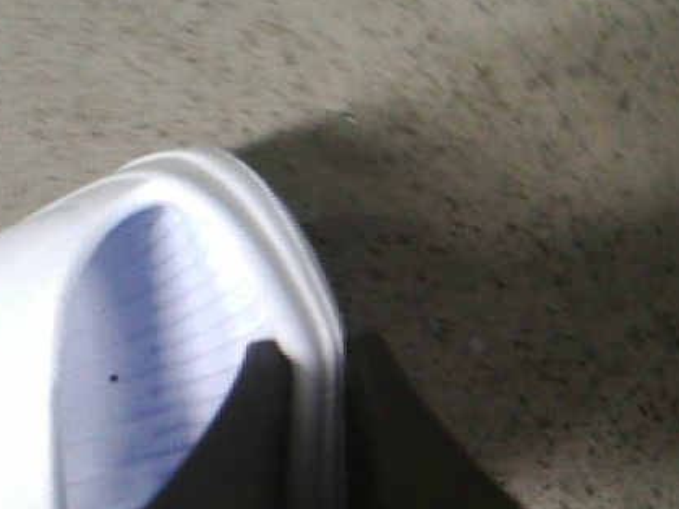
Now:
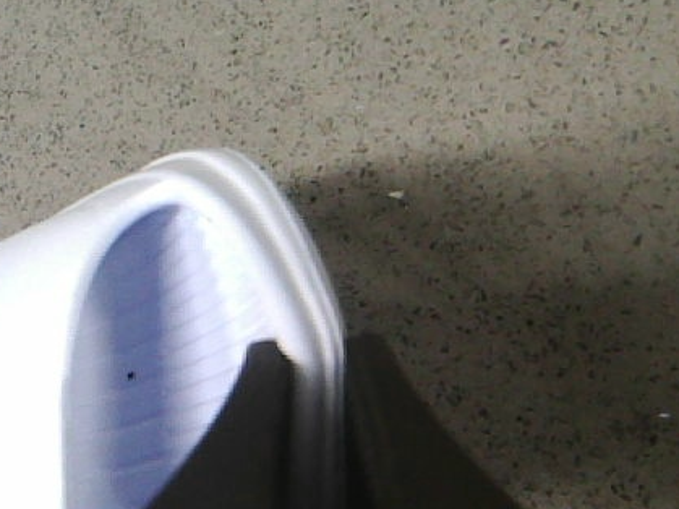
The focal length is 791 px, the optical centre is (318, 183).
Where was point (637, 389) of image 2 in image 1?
[654, 286]
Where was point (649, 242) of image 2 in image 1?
[643, 104]
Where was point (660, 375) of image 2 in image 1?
out of view
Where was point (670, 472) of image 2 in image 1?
out of view
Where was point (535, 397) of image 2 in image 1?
[534, 316]
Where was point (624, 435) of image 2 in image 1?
[646, 343]
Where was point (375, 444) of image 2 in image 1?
on the gripper
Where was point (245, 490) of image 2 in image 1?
on the gripper
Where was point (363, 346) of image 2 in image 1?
on the gripper
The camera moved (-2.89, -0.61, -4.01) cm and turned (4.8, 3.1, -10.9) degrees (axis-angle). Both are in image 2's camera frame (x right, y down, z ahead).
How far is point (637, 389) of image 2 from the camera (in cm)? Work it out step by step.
Same point in image 1: (654, 286)
Lens distortion: small
Without the rotation = (654, 286) rotated by (-4.8, -3.1, 10.9) degrees = (579, 409)
Parallax in x = 579 - 637 = -58 px
Pixels from centre = 579 - 318 = 261 px
Depth = (focal length * move right - pixels from centre * move ahead) / parallax = (791 * (-2.89) - 261 * (-4.01)) / (-58) = (-2285.99 - (-1046.61)) / (-58) = -1239.38 / (-58) = 21.4 cm
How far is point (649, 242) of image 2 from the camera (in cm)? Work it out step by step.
Same point in image 1: (643, 104)
Lens distortion: small
Without the rotation = (643, 104) rotated by (-4.8, -3.1, 10.9) degrees = (596, 228)
Parallax in x = 596 - 649 = -53 px
Pixels from centre = 596 - 318 = 278 px
Depth = (focal length * move right - pixels from centre * move ahead) / parallax = (791 * (-2.89) - 278 * (-4.01)) / (-53) = (-2285.99 - (-1114.78)) / (-53) = -1171.21 / (-53) = 22.1 cm
